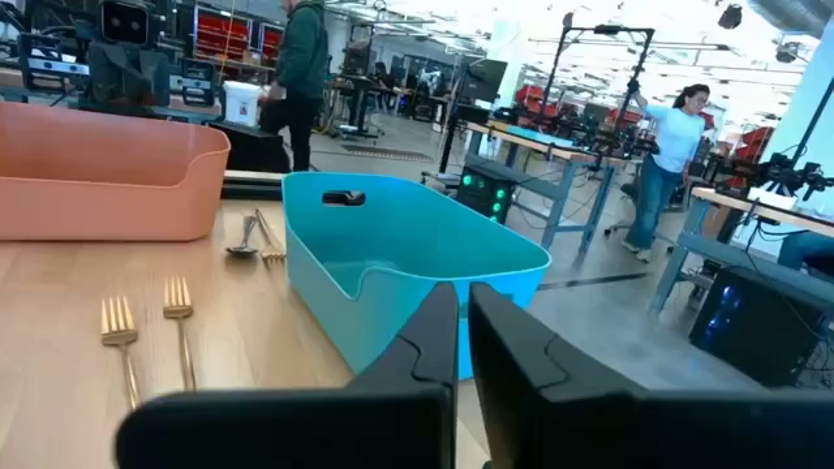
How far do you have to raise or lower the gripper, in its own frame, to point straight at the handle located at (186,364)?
Down by 15.6 cm
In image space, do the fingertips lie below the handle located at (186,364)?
No
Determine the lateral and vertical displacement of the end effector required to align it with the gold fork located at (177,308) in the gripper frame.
Left by 23.2 cm; down by 14.7 cm
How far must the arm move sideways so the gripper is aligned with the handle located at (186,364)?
Left by 19.0 cm
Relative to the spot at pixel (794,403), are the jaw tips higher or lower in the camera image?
Higher
